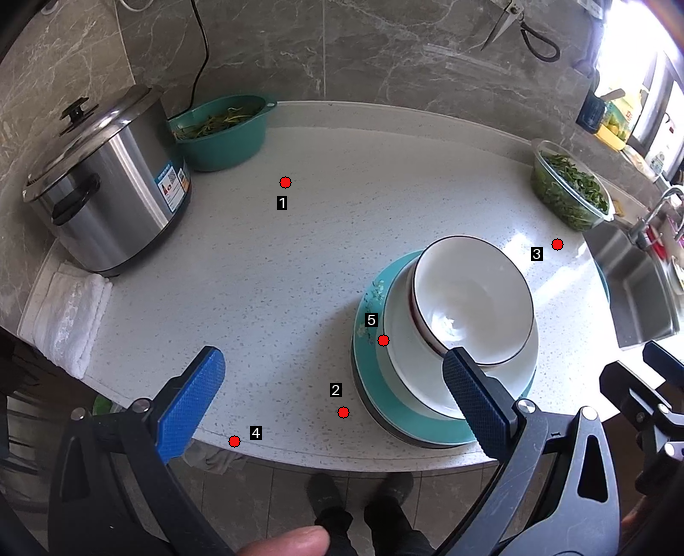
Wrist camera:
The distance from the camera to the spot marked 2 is 8.6 in.
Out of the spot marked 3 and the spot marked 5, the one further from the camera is the spot marked 3.
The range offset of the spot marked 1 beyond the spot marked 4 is 7.0 in.
